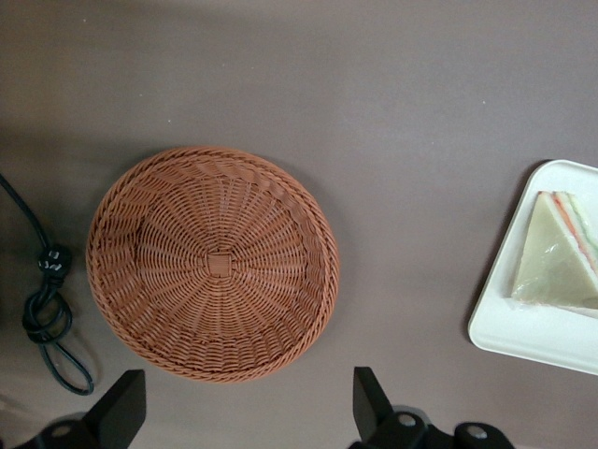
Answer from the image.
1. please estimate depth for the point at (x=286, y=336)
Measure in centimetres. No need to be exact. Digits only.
46
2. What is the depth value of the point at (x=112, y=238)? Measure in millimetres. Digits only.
425
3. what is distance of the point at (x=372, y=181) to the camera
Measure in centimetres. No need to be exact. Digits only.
45
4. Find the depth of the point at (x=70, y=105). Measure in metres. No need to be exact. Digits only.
0.42
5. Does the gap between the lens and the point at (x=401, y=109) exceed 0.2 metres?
yes
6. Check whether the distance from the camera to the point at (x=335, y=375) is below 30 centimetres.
no
